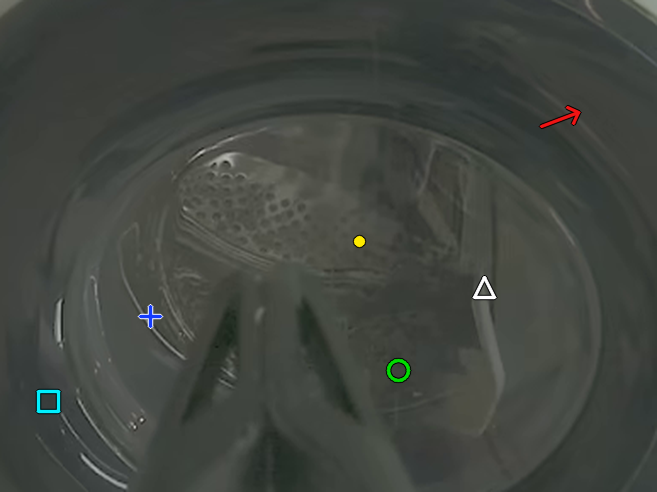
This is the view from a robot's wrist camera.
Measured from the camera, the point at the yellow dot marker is 48.1 cm away.
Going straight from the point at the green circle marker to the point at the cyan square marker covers 21.0 cm.
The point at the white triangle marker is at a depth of 47.7 cm.
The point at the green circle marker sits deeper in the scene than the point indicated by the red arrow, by 15.7 cm.
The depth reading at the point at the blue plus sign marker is 50.5 cm.
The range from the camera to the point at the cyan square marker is 47.1 cm.
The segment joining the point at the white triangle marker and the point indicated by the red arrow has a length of 14.0 cm.
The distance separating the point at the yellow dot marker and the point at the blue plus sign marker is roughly 13.6 cm.
